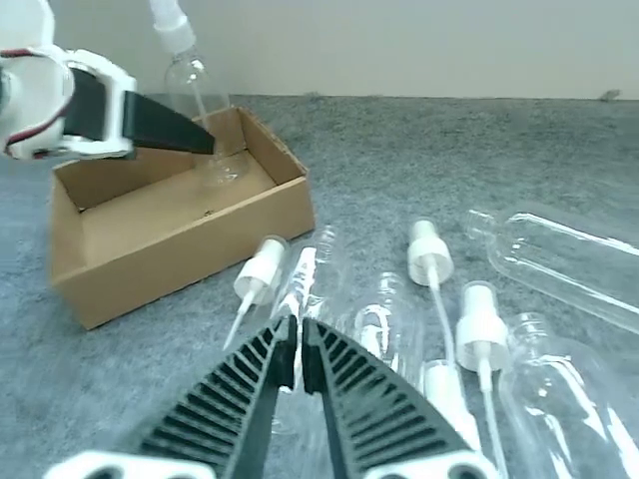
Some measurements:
Which one is closer up, the cardboard box seen at (x=190, y=249) or the spot at (x=305, y=108)?
The cardboard box seen at (x=190, y=249)
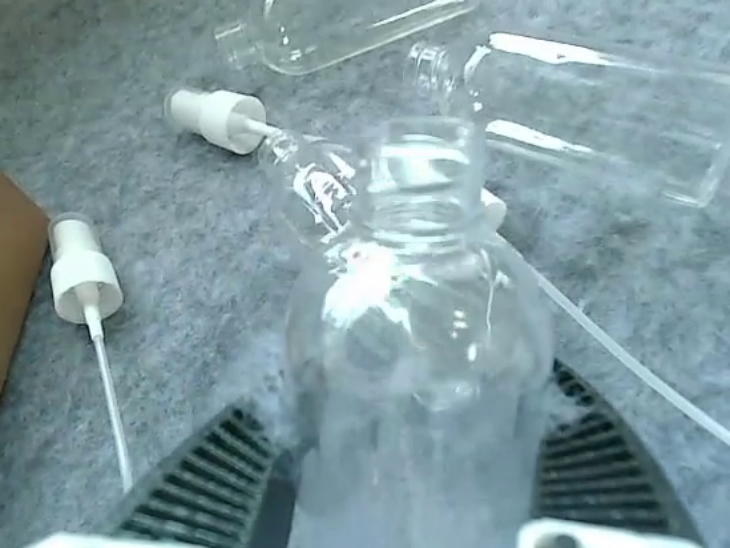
Which one is closer up, the spot at (x=648, y=440) or the spot at (x=193, y=470)?
The spot at (x=193, y=470)
